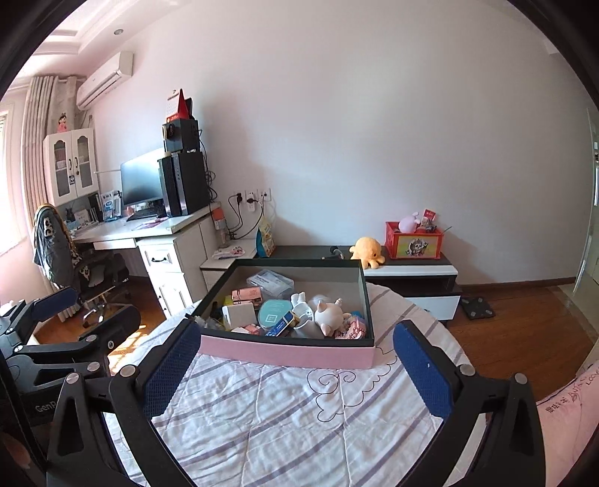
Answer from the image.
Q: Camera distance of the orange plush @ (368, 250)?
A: Its depth is about 118 cm.
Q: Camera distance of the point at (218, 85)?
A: Its depth is about 118 cm.
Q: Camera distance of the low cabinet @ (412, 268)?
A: Its depth is about 114 cm.
